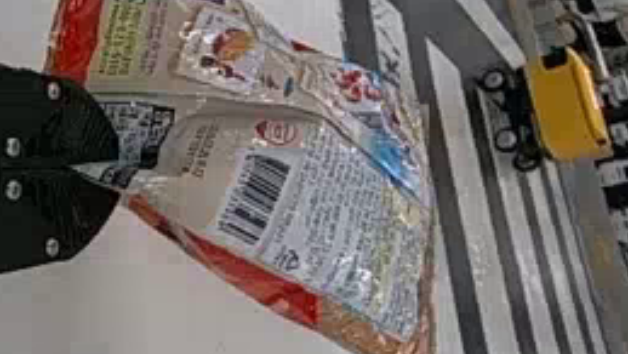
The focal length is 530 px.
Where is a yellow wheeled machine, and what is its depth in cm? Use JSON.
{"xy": [544, 95], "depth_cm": 385.9}
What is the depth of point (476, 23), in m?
4.75
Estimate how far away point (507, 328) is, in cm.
307.6
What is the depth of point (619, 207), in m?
7.80
